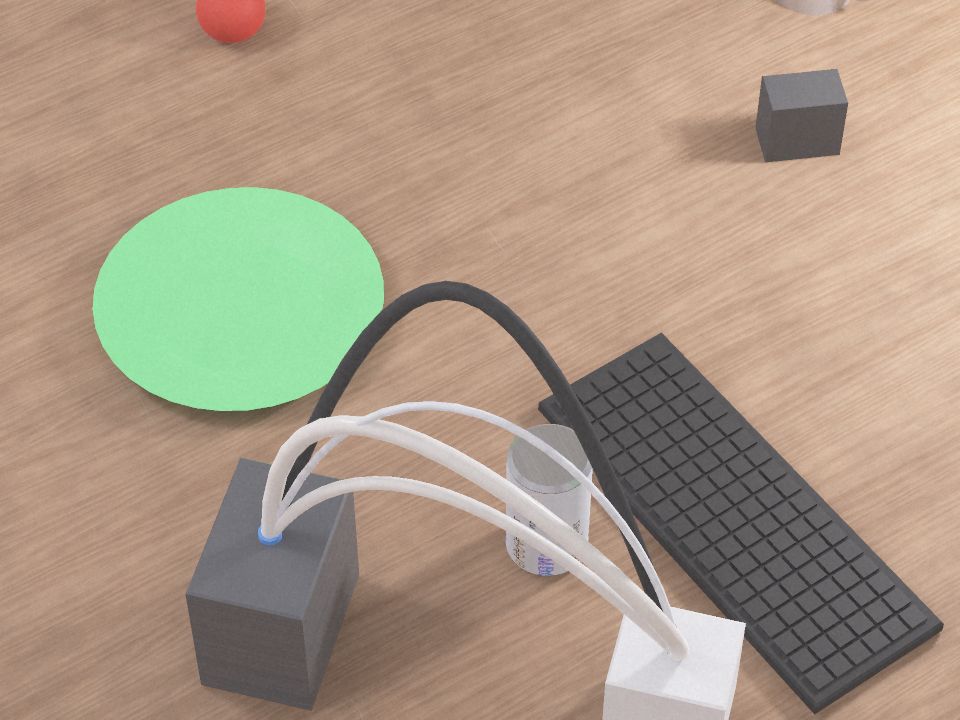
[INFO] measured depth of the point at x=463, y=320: 2.13 m
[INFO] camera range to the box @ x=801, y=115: 2.20 m
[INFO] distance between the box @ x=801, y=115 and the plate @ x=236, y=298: 0.53 m
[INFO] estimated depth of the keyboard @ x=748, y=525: 1.98 m
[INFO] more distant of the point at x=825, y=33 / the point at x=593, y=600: The point at x=825, y=33
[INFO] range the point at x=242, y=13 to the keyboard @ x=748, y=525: 0.71 m
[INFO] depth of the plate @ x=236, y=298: 2.14 m
